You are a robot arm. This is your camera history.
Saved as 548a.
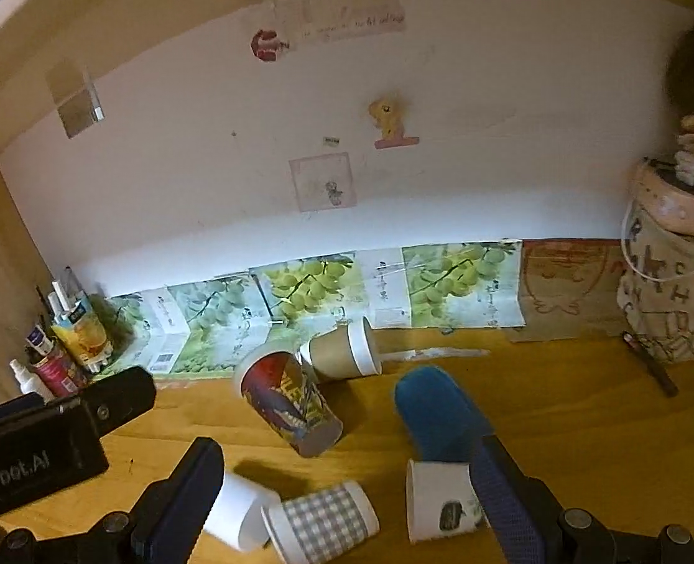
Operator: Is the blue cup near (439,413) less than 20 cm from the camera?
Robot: No
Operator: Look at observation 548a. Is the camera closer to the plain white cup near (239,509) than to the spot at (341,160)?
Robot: Yes
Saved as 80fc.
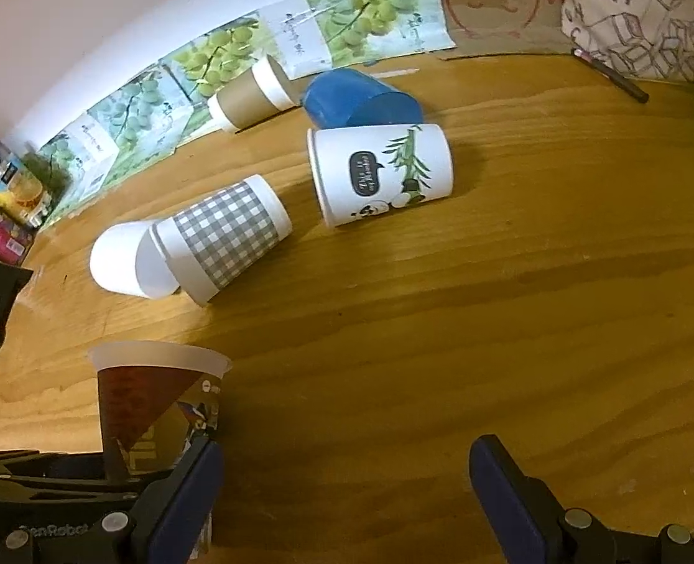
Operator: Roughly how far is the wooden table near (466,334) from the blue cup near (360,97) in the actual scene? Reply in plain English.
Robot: Just about 18.3 cm.
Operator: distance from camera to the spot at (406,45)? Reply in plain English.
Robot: Close to 41.3 cm.
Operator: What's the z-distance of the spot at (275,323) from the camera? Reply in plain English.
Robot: I'd estimate 24.9 cm.
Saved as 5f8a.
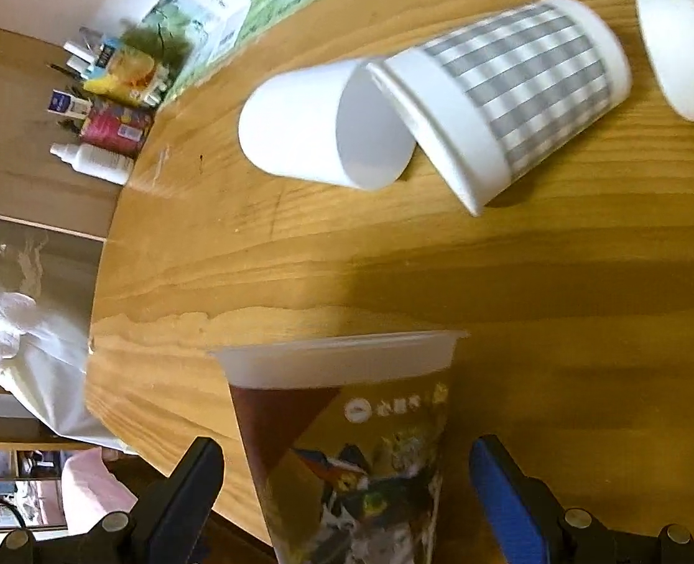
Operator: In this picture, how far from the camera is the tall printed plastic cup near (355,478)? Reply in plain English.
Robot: The depth is 8.9 cm.
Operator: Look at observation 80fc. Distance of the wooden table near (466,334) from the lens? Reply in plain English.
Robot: 20.7 cm.
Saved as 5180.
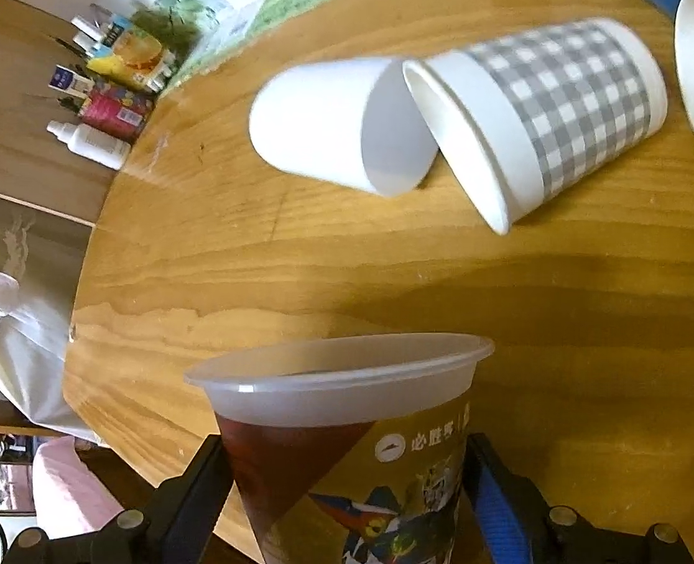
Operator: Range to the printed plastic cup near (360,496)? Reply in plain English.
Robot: Its depth is about 7.5 cm.
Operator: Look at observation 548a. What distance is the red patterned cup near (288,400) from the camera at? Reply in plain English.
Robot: The camera is 35.9 cm from the red patterned cup near (288,400).
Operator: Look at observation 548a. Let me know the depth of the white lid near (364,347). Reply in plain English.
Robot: About 40.8 cm.
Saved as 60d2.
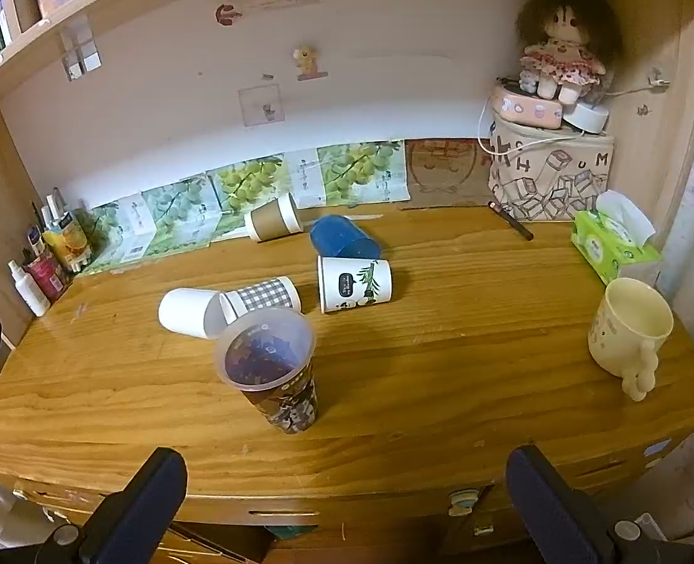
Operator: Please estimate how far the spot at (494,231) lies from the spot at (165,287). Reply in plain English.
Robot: 54.1 cm or so.
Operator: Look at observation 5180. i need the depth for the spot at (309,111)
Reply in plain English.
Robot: It's roughly 15.6 cm from the lens.
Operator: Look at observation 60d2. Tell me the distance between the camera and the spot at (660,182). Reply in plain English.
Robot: I'd say 40.6 cm.
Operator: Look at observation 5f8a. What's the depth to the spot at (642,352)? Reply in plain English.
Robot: Roughly 10.6 cm.
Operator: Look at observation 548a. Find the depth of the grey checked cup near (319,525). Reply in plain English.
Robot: Roughly 25.0 cm.
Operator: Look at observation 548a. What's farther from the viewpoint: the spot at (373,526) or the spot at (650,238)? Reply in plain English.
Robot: Probably the spot at (650,238).
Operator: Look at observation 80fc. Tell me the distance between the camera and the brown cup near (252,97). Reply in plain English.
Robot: Around 35.7 cm.
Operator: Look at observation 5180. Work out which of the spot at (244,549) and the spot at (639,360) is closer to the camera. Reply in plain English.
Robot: Pretty sure it's the spot at (639,360).
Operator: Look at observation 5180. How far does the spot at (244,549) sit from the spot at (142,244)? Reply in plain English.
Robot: I get 28.8 cm.
